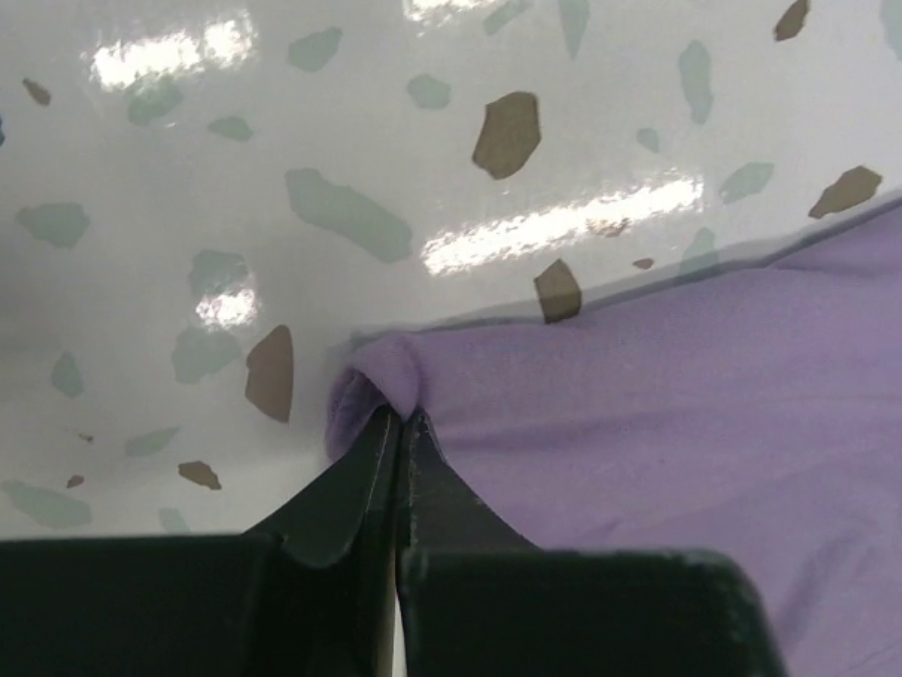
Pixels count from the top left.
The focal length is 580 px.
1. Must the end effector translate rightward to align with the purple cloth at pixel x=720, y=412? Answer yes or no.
Yes
